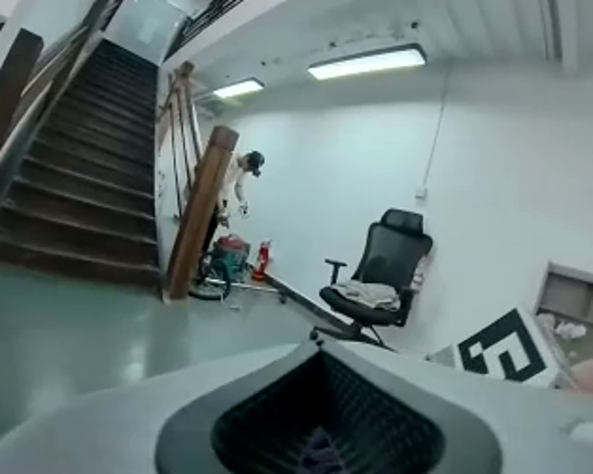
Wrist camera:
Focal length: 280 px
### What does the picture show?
A tilted wide-angle view of a white-walled room with a dark staircase, a person standing behind a wooden post, a black office chair and a black-and-white marker.

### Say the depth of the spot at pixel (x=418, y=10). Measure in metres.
1.63 m.

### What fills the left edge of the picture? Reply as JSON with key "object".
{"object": "staircase"}

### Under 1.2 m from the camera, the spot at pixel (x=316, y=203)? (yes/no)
No.

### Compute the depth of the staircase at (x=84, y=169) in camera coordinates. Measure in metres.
2.18 m.

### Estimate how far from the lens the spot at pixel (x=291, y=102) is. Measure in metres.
3.48 m.

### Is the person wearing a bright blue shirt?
No, the shirt is pale.

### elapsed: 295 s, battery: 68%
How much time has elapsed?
295 s

